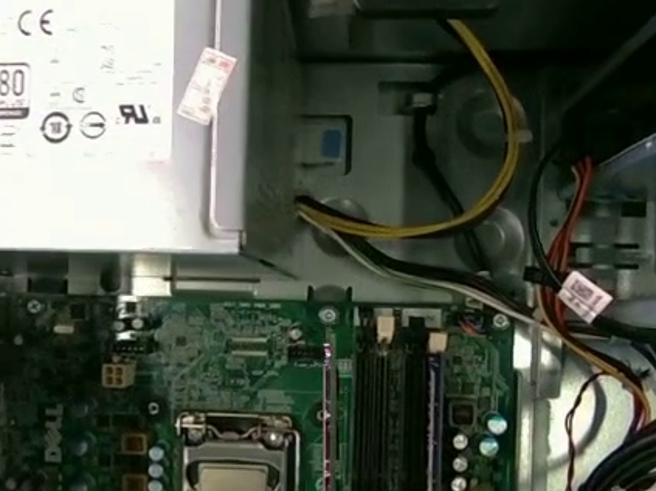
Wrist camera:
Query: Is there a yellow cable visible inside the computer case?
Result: Yes, a yellow cable is visible inside the case.
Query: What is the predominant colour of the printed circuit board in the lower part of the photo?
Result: Predominantly green
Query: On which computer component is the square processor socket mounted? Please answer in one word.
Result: Motherboard
Query: Estimate how far the motherboard at x=191, y=360 lies from the silver power supply at x=5, y=79 in the physical scene. Measure in mm. Return JSON.
Result: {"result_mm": 159}
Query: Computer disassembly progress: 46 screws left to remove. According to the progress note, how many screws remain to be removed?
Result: 46 screws
